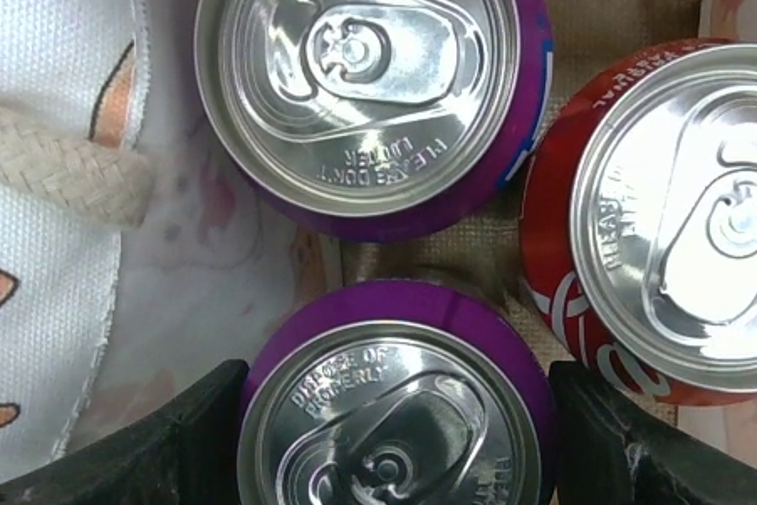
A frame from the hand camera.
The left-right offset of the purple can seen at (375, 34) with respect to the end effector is 0.2 centimetres left.
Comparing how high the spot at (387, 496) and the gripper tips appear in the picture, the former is lower.
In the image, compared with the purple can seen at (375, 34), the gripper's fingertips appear lower.
